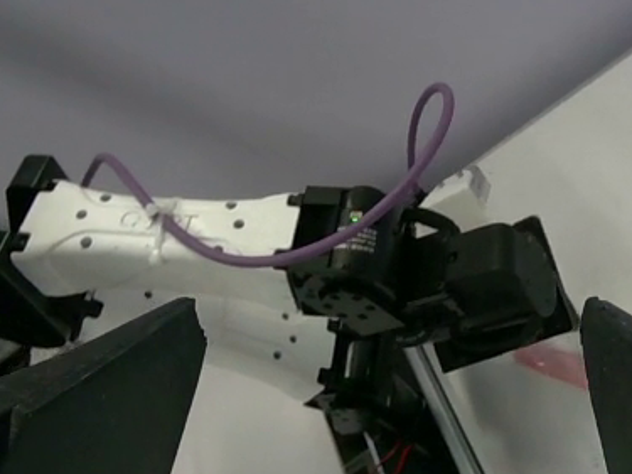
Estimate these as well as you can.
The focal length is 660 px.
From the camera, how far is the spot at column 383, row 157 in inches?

About 32.6 in.

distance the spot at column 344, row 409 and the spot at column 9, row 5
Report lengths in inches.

About 18.5 in.

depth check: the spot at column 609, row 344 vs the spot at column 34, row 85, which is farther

The spot at column 34, row 85.

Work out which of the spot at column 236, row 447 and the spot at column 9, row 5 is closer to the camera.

The spot at column 9, row 5.

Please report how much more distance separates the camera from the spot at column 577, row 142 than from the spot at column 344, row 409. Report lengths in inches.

About 6.2 in.

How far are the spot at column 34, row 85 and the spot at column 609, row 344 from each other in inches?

About 26.5 in.

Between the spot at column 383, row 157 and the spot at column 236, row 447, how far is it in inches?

About 15.2 in.

